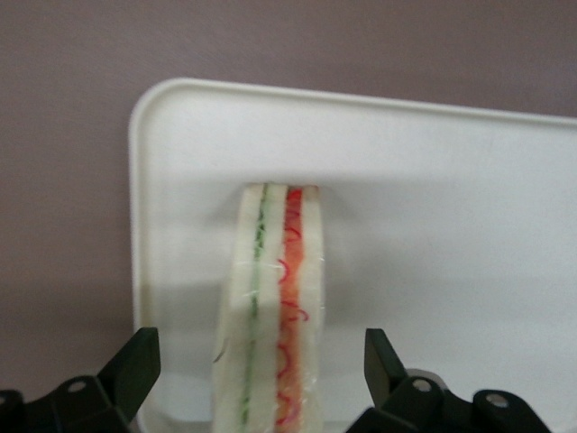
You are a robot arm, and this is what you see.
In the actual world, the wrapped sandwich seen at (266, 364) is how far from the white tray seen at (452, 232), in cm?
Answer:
Straight line: 16.7 centimeters.
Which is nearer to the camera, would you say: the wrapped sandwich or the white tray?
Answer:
The wrapped sandwich sits closer.
